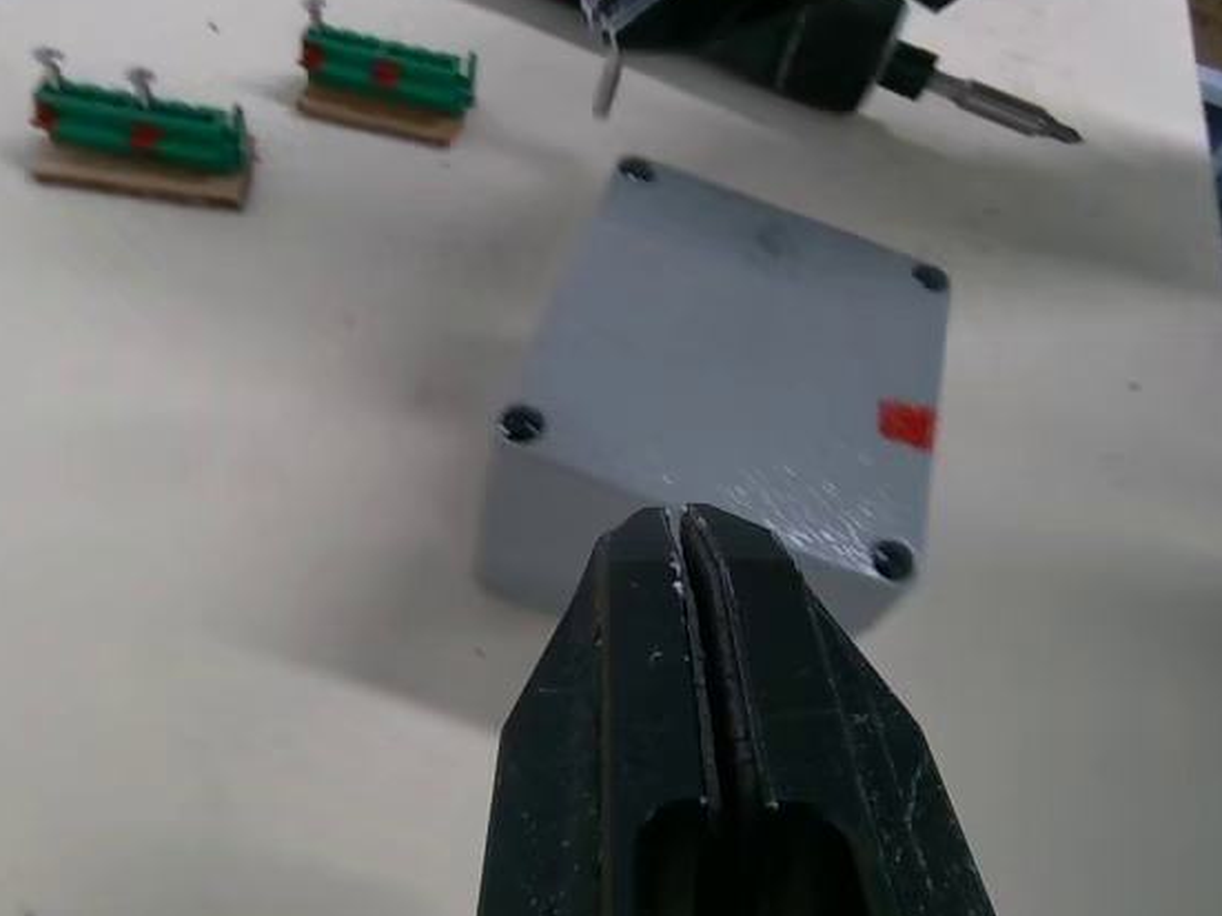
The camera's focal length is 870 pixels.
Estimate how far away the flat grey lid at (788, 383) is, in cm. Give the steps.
Actual size ≈ 6.8 cm
Edge pixels: (558, 295), (931, 438)
Apparent size = √((931 - 558)² + (438 - 295)²) = 399 px
Depth = focal length × actual size / apparent size = 870 × 6.8 / 399 = 14.8 cm
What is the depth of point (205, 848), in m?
0.142
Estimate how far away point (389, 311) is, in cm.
20.5
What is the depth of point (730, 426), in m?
0.140
